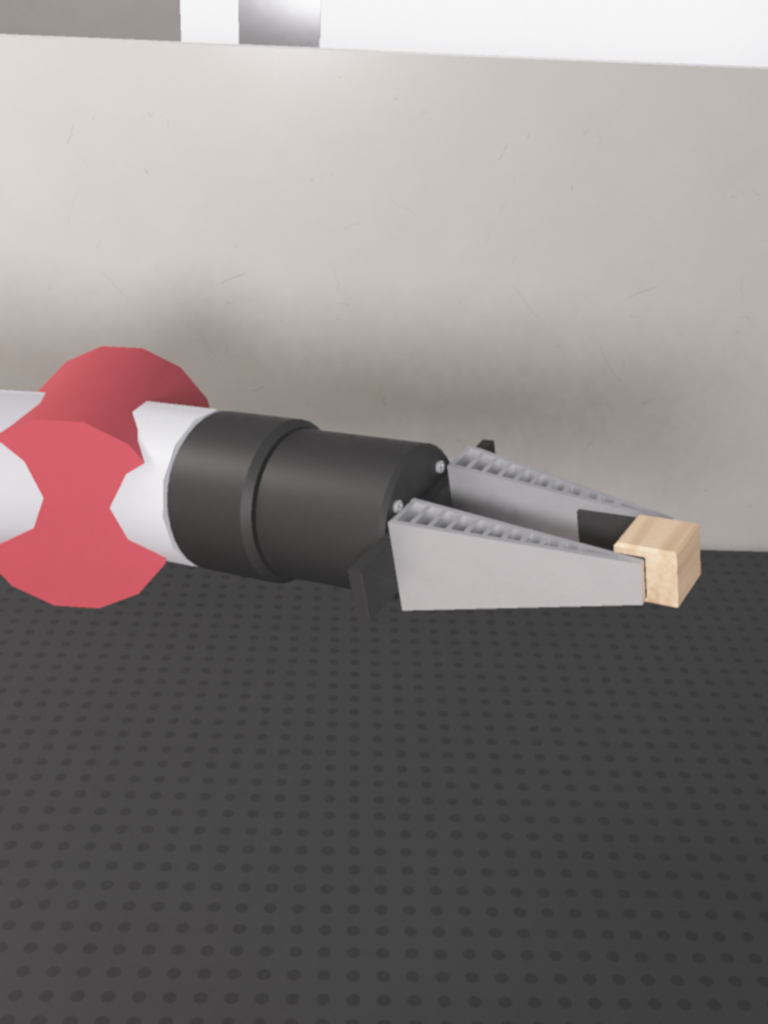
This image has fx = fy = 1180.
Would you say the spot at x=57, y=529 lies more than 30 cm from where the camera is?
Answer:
Yes
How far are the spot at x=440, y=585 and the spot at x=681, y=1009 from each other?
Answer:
29.5 cm
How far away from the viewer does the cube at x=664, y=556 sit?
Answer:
40.2 cm
